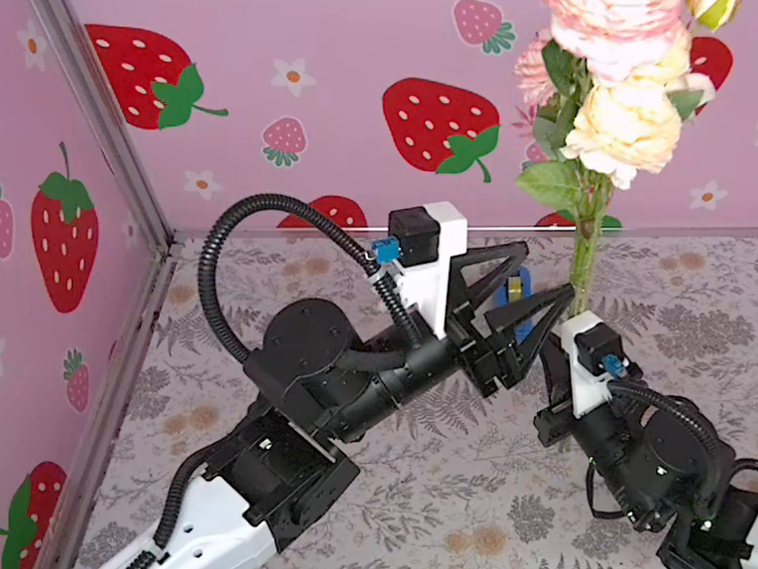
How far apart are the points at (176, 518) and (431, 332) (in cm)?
20.9
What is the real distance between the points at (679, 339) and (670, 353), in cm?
3.4
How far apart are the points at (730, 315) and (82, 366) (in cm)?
95.0
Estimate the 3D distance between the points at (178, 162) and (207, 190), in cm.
7.3
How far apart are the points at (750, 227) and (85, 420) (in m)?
1.098
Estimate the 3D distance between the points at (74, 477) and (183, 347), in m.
0.223
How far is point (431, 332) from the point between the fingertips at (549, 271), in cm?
10.9
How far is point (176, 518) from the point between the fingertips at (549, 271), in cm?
31.6
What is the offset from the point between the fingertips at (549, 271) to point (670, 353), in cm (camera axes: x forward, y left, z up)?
50.7, -23.0, -9.7
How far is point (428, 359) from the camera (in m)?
0.534
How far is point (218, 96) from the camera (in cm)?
106.9
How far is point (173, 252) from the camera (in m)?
1.229
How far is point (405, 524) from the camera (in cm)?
91.6
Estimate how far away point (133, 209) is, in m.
1.183
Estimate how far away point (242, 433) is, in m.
0.520
